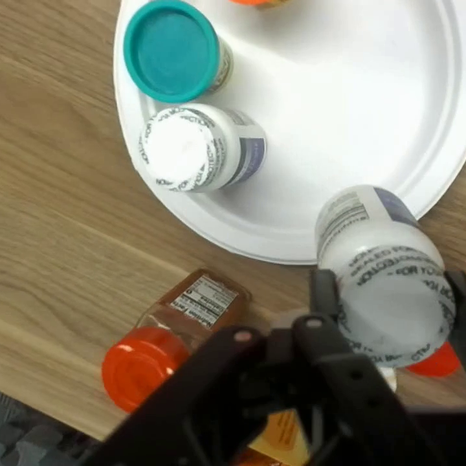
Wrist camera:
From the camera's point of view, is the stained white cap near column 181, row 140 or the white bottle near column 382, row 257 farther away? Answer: the stained white cap
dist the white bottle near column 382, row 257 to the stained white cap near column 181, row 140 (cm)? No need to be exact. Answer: around 12 cm
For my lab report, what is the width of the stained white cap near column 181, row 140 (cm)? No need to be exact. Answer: around 4 cm
